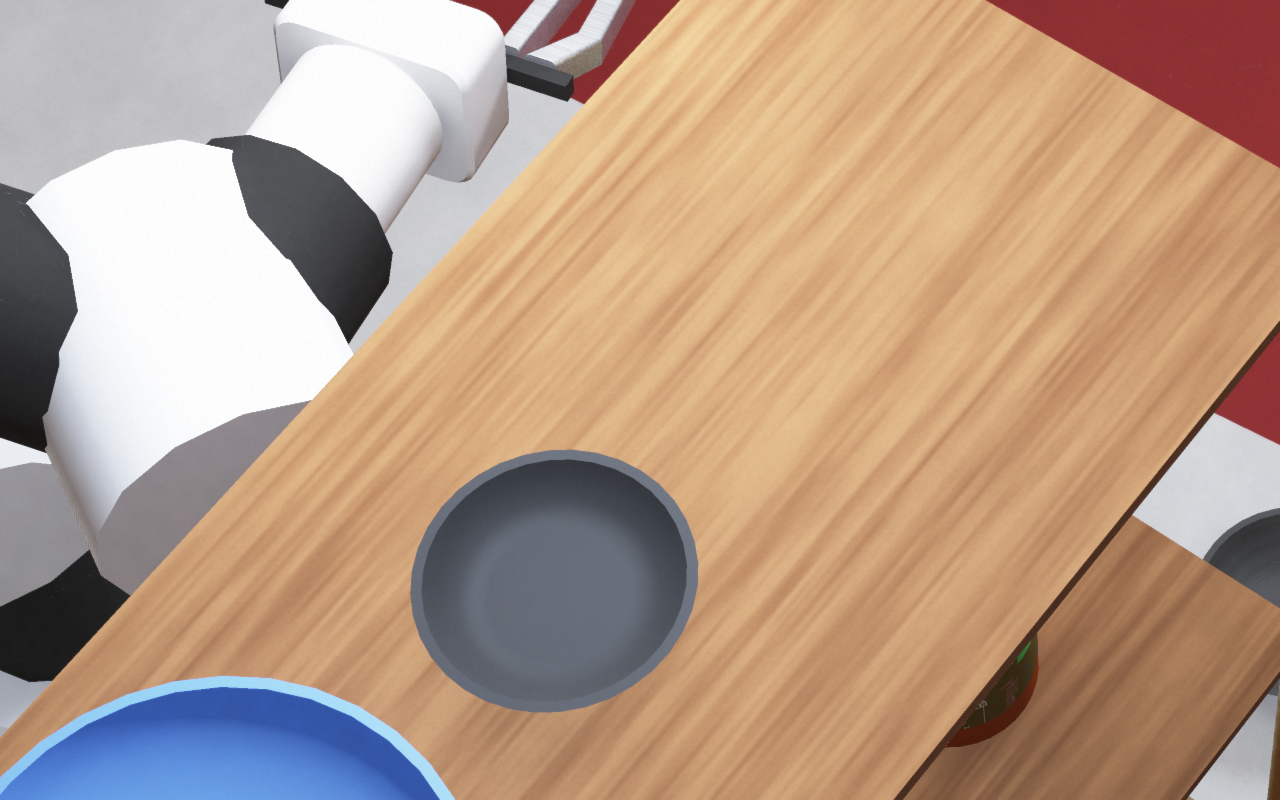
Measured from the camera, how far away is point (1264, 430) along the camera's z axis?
2210 millimetres

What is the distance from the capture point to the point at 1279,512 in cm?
142.8

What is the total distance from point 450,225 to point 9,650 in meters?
0.309

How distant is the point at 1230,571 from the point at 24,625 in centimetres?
51.9

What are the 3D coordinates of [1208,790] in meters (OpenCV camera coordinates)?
(0.241, 0.166, 1.396)

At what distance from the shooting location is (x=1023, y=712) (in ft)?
3.693

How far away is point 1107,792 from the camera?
110.8 centimetres

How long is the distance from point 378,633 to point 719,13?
21.3 cm

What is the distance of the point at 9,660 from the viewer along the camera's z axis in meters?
1.433

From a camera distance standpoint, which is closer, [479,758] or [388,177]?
[479,758]

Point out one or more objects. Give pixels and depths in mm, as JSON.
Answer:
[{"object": "bowl", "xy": [554, 581], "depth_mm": 868}]

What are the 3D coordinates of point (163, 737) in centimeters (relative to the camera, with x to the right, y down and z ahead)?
(-12.1, 8.6, 83.6)

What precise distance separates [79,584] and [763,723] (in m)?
0.617

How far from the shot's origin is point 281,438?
904 millimetres

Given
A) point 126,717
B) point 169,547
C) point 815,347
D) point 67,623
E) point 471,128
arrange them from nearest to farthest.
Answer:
point 126,717 → point 815,347 → point 169,547 → point 471,128 → point 67,623

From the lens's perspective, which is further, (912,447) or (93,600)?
(93,600)

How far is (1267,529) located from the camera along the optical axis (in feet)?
4.696

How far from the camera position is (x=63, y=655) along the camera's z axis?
1.430m
